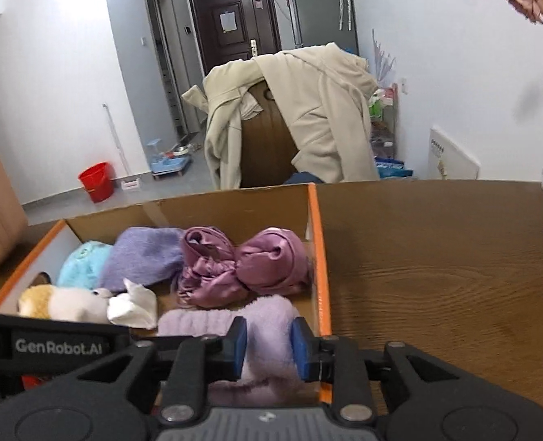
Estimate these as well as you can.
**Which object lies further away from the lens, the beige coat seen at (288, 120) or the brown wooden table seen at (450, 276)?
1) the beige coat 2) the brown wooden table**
1

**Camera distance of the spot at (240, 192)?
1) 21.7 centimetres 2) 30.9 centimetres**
2

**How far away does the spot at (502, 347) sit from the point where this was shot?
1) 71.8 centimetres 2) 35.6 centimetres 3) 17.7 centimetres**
3

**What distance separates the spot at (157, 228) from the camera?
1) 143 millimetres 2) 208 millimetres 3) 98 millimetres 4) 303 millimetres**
4

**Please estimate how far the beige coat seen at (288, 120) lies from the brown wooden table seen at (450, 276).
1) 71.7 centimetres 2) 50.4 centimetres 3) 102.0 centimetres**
1

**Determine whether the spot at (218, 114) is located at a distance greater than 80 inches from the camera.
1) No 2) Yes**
1

